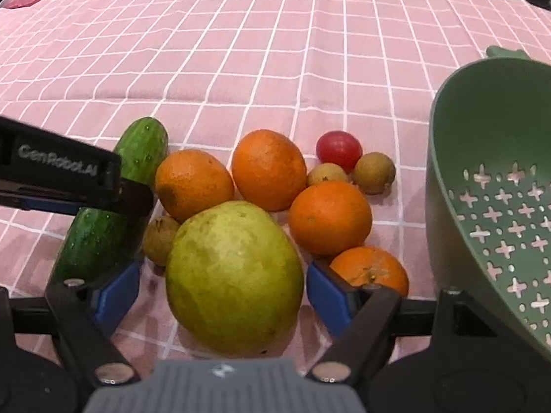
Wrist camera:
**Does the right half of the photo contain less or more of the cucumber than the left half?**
less

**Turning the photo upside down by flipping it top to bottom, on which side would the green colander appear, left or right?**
right

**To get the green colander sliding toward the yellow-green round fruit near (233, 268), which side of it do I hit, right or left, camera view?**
right

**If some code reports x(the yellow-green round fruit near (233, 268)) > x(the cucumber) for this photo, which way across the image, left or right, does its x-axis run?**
right

